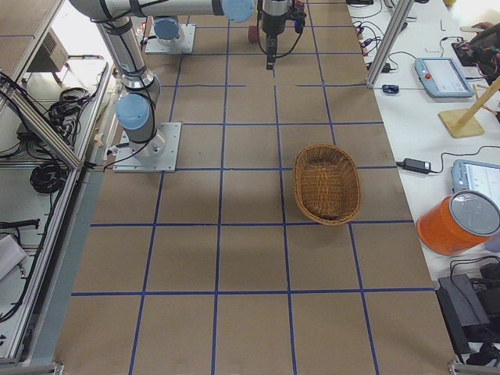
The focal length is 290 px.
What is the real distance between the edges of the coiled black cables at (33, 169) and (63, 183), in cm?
23.7
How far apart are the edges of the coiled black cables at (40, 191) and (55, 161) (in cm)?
21.4
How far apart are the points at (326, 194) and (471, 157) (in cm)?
75.0
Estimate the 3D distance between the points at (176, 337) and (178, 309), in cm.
8.0
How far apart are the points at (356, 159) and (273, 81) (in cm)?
58.3
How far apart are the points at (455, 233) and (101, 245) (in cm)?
120.8
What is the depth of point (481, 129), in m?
1.36
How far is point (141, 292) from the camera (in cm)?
95.0
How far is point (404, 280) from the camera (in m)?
0.96
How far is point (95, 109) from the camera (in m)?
2.25
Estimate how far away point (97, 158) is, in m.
2.18
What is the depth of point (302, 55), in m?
1.53
